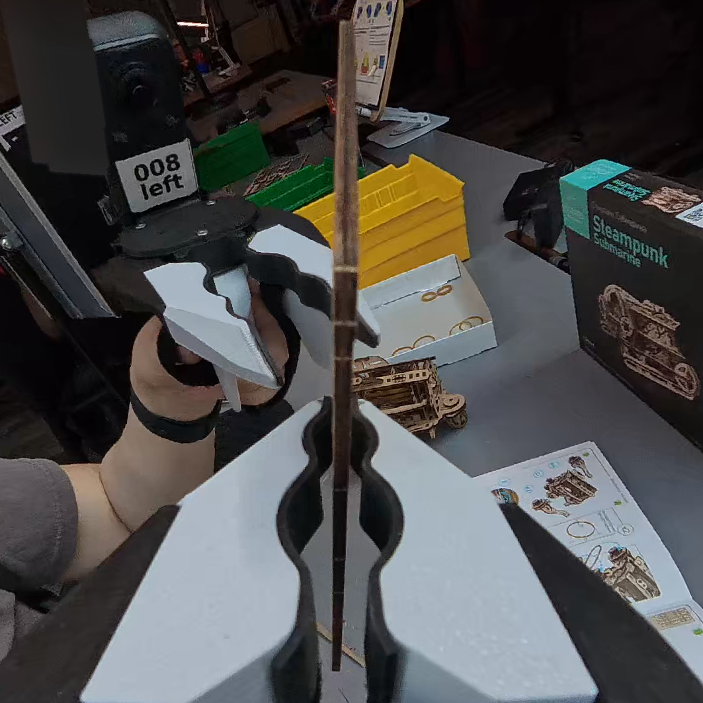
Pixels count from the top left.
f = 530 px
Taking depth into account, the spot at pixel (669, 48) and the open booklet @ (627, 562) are 407.8 centimetres apart.
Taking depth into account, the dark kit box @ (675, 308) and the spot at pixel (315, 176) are 90.0 centimetres apart.
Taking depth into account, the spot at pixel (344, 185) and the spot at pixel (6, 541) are 43.9 centimetres apart.
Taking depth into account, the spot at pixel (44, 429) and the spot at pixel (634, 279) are 282.5 centimetres apart.
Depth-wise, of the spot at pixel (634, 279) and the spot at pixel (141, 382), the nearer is the spot at pixel (141, 382).
